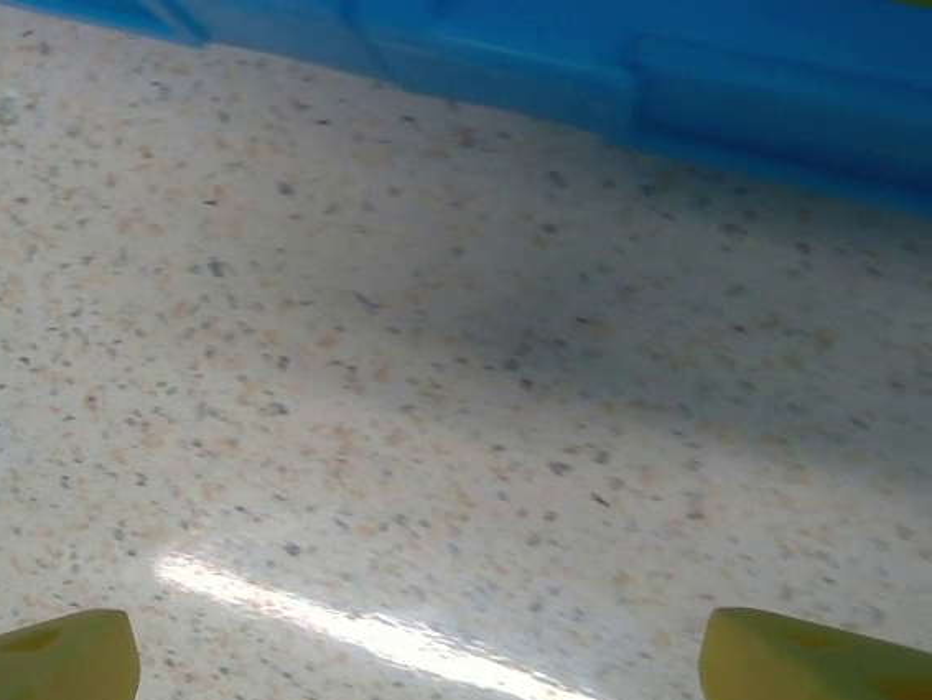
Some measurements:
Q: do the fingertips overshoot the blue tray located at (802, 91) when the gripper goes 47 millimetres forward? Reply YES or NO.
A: YES
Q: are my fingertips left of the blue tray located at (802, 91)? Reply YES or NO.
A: YES
